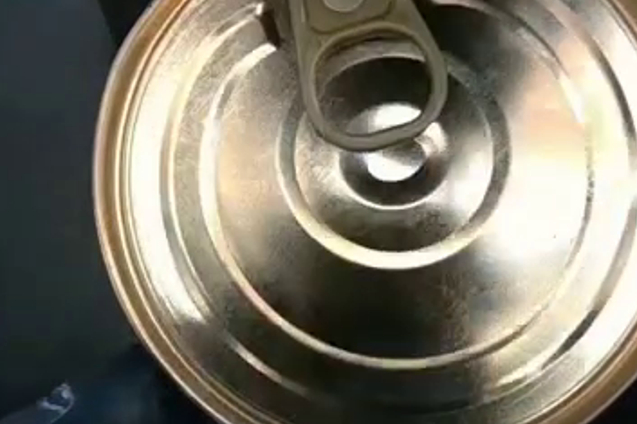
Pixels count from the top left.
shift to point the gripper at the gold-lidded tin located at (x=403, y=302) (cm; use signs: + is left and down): (+0, -2)
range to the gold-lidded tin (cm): 8
